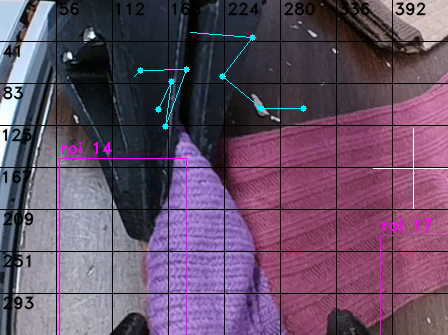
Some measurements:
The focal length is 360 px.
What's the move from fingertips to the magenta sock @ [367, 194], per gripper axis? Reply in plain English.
Relative to the jaws and in their own frame, the magenta sock @ [367, 194] is 0.050 metres to the right, 0.015 metres up and 0.050 metres forward.

